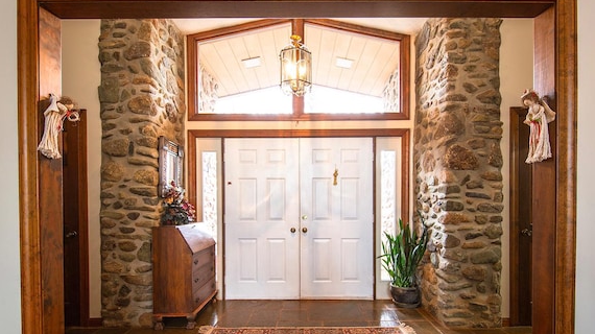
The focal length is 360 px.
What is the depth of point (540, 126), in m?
1.574
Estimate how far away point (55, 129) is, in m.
1.593
